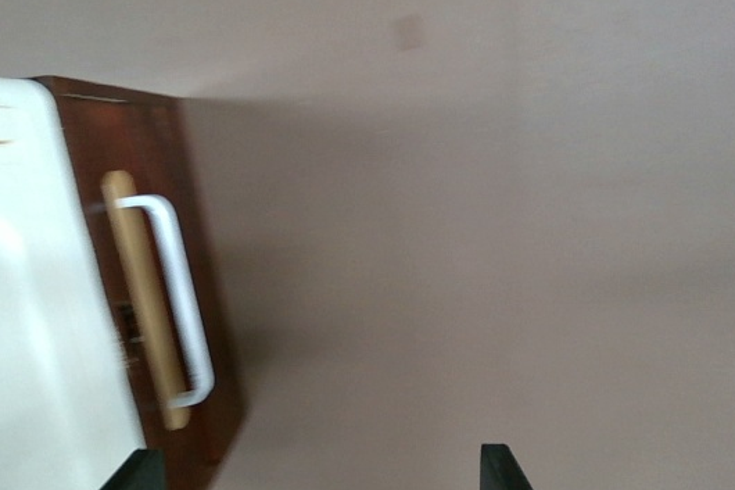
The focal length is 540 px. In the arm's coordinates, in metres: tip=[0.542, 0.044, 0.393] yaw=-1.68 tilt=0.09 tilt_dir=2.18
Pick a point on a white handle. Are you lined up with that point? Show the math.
White handle: at (180, 290)
Where the gripper would land: (369, 222)
Offset right in the image ≈ -0.138 m
Offset up in the image ≈ -0.026 m
Image right, in the arm's axes = (cos(yaw), sin(yaw)) = (cos(-1.68), sin(-1.68)) = (-0.109, -0.994)
Image up, in the arm's axes = (-sin(yaw), cos(yaw)) = (0.994, -0.109)
Move = offset right × image right + offset up × image up = -0.138 × (-0.109, -0.994) + (-0.026) × (0.994, -0.109) = (-0.011, 0.140) m
Goal = tip + move = (0.542, 0.044) + (-0.011, 0.140) = (0.531, 0.184) m
Distance to move = √((-0.011)² + 0.140²) = 0.140 m
Lined up (within 0.02 m)? 0.140 ≥ 0.02, so no
